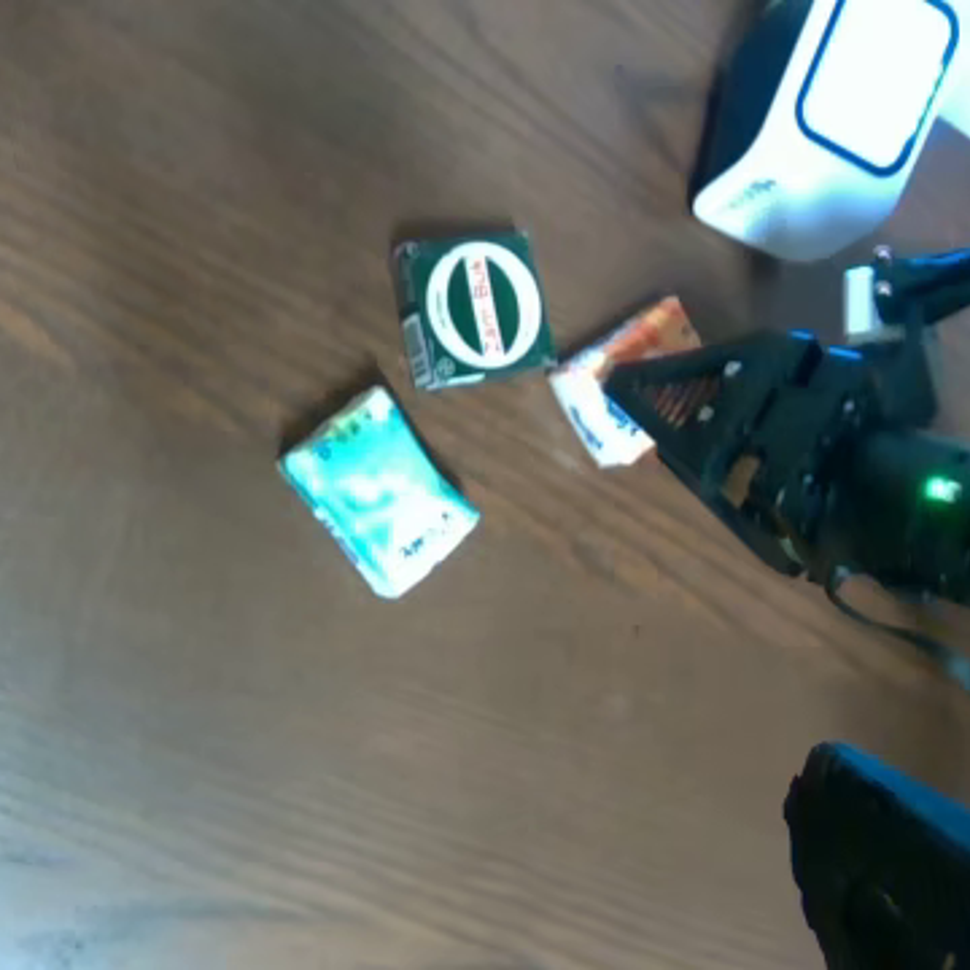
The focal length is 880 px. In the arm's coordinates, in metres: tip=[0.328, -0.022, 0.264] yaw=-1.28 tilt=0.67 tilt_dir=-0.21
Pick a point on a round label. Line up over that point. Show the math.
Round label: pixel (483, 295)
Going straight down, the gripper lands at: (111, 642)
Error right in the image ≈ 0.151 m
Error up in the image ≈ 0.154 m
Image right, in the arm's axes = (cos(yaw), sin(yaw)) = (cos(-1.28), sin(-1.28)) = (0.287, -0.958)
Image up, in the arm's axes = (-sin(yaw), cos(yaw)) = (0.958, 0.287)
Move = error right × image right + error up × image up = 0.151 × (0.287, -0.958) + 0.154 × (0.958, 0.287) = (0.191, -0.100) m
Target = tip + move = (0.328, -0.022) + (0.191, -0.100) = (0.519, -0.122) m
Length of the move = √(0.191² + (-0.100)²) = 0.216 m
Lined up already (within 0.02 m)? 0.216 ≥ 0.02, so no
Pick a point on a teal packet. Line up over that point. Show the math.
Teal packet: pixel (389, 507)
Going straight down, the gripper lands at: (111, 642)
Error right in the image ≈ 0.105 m
Error up in the image ≈ 0.056 m
Image right, in the arm's axes = (cos(yaw), sin(yaw)) = (cos(-1.28), sin(-1.28)) = (0.287, -0.958)
Image up, in the arm's axes = (-sin(yaw), cos(yaw)) = (0.958, 0.287)
Move = error right × image right + error up × image up = 0.105 × (0.287, -0.958) + 0.056 × (0.958, 0.287) = (0.084, -0.085) m
Target = tip + move = (0.328, -0.022) + (0.084, -0.085) = (0.412, -0.107) m
Length of the move = √(0.084² + (-0.085)²) = 0.120 m
Lined up already (within 0.02 m)? 0.120 ≥ 0.02, so no
